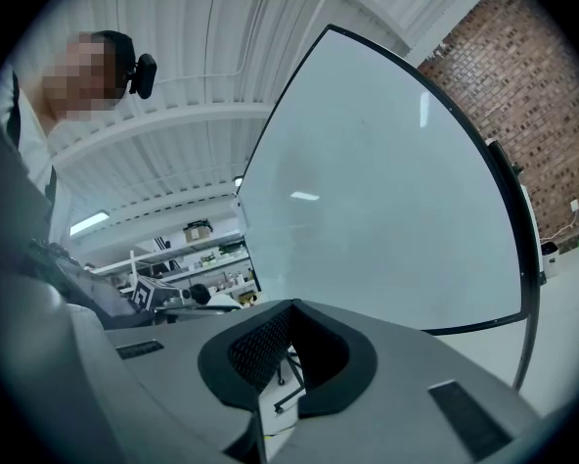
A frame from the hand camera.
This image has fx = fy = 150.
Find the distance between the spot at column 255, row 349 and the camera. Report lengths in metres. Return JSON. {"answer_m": 0.07}
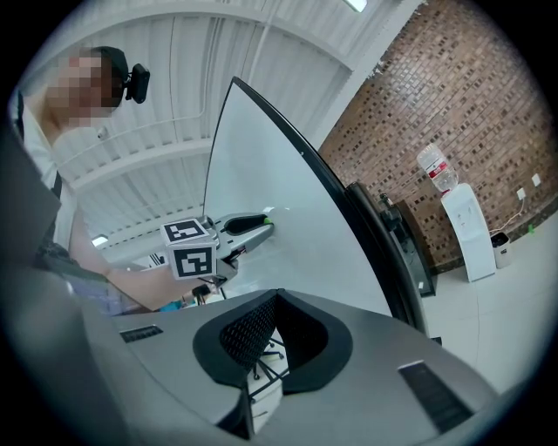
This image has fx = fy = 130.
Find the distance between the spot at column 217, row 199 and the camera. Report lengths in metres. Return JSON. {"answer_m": 0.67}
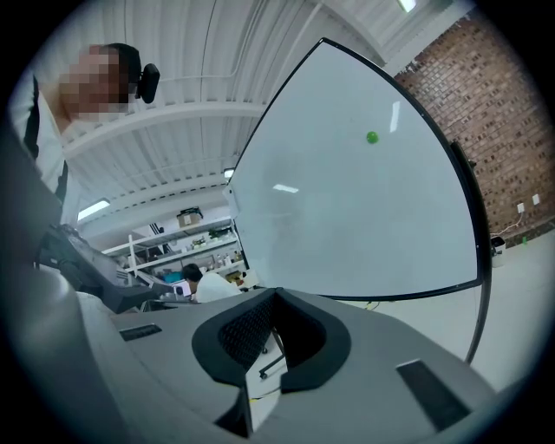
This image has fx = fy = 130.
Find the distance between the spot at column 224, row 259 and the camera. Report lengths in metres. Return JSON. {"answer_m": 2.41}
